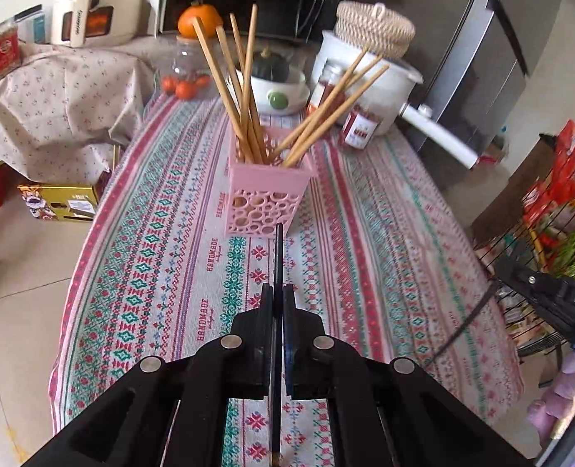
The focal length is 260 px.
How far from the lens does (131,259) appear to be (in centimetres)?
23.3

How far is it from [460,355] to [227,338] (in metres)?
0.329

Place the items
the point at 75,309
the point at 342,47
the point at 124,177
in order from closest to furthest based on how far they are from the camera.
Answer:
the point at 75,309 < the point at 124,177 < the point at 342,47

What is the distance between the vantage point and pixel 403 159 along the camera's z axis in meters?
0.536

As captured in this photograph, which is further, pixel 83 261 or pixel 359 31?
pixel 359 31

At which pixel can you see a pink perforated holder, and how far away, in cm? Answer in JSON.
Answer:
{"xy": [266, 197], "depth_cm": 24.6}

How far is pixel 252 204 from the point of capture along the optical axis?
0.251 metres

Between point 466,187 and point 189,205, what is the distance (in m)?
1.723

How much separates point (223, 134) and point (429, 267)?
391 mm

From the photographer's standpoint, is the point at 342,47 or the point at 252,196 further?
the point at 342,47

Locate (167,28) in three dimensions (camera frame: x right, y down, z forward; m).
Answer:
(-0.255, -0.441, 0.377)

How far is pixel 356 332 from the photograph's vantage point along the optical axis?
25.4 centimetres

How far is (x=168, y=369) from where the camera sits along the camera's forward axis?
0.221ft

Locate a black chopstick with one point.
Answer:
[277,258]

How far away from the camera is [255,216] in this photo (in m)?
0.266

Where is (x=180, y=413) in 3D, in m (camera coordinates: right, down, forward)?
(-0.026, 0.045, 0.049)

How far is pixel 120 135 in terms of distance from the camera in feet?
1.717

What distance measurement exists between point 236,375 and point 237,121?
220mm

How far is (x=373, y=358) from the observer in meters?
0.238
